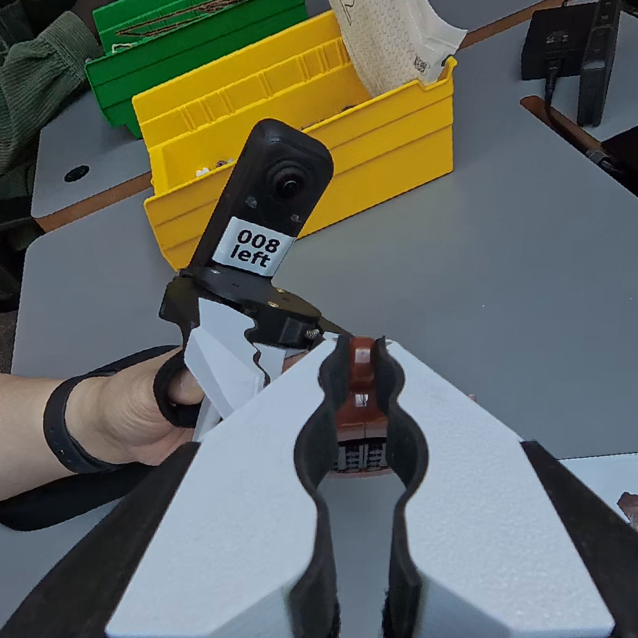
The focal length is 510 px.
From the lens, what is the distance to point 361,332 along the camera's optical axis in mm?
417

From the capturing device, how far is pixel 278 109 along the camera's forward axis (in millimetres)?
628

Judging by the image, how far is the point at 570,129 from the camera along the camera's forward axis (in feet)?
1.658

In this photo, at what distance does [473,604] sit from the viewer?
0.199 feet

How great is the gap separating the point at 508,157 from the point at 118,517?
0.510 m

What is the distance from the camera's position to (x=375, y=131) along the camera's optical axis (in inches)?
18.18

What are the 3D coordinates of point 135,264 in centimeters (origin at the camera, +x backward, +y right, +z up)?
(-58.7, -19.2, 5.3)

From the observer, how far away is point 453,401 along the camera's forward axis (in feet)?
0.338

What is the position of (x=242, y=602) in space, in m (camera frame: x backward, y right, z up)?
(-0.064, -0.010, -0.038)

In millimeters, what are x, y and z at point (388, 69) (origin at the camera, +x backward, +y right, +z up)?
(-474, 64, 211)

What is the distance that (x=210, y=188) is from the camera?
45.5cm

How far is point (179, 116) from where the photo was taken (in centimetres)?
61.6

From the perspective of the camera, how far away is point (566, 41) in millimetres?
556
